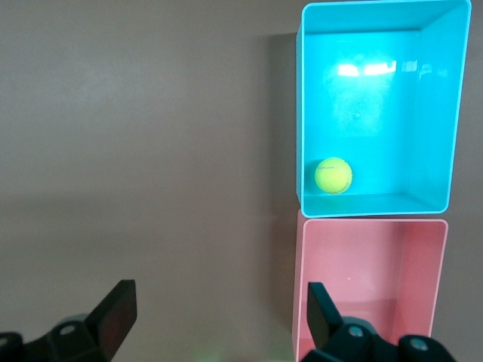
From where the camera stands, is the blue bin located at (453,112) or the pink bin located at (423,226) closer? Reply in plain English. Closer: the blue bin
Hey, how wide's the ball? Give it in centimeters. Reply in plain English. Somewhere near 7 cm.
